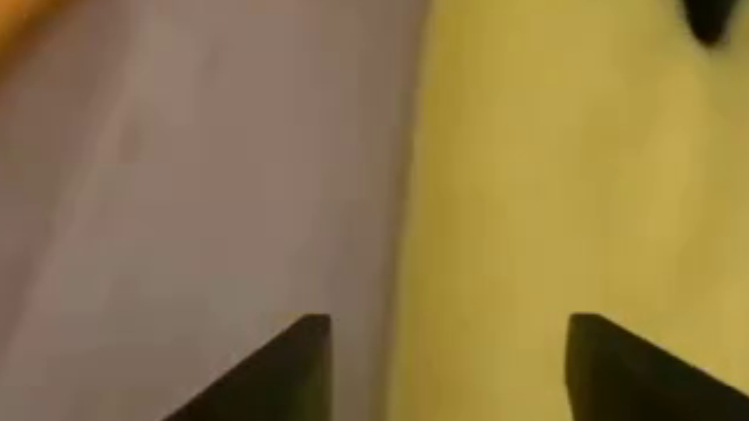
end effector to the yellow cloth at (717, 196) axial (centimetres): 7
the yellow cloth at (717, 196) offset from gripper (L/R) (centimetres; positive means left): -7
